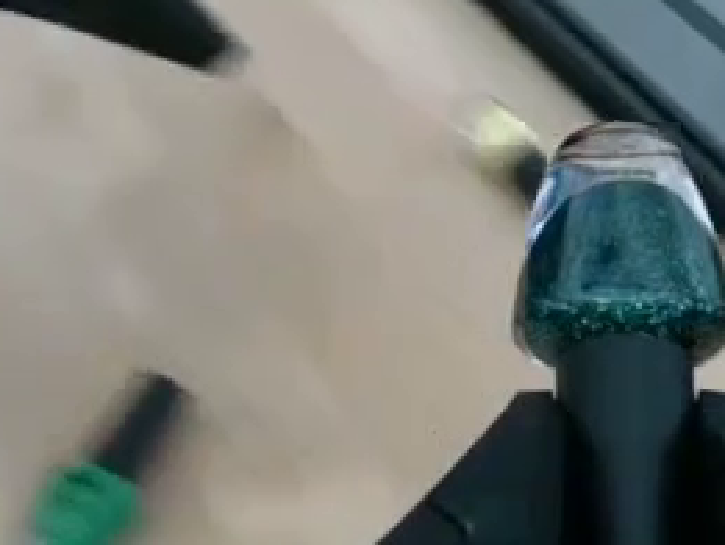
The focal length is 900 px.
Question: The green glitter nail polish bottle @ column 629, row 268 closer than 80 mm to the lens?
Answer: Nope.

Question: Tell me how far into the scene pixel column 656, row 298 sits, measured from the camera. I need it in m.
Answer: 0.098 m.

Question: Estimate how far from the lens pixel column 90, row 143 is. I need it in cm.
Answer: 35.8 cm.

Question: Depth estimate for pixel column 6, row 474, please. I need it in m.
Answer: 0.275 m.

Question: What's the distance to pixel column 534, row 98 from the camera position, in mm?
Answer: 377 mm.

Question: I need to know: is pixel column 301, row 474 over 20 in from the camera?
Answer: Nope.

